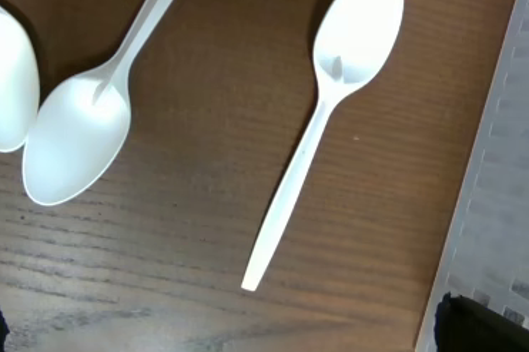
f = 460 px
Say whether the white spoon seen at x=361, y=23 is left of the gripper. No.
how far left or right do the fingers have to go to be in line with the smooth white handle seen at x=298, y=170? 1.7 in to the right.
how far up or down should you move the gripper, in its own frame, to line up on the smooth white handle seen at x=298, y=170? Shift 1.4 in down.
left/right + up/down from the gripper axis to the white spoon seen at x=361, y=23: It's 2.7 in to the right and 1.3 in up in the gripper's frame.
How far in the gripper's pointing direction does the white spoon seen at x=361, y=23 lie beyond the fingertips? About 6.0 in along the axis.
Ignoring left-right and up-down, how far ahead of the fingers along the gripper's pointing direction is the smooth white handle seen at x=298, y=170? I'd say 5.3 in.
